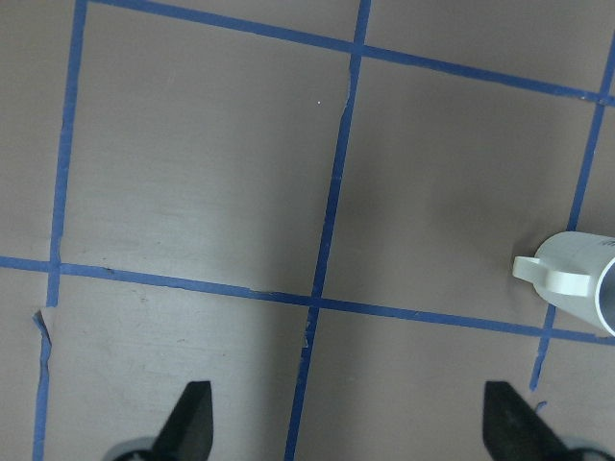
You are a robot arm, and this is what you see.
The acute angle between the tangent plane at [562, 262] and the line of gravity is 1 deg.
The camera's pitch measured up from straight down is 9 deg.
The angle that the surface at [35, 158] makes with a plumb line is 90 deg.
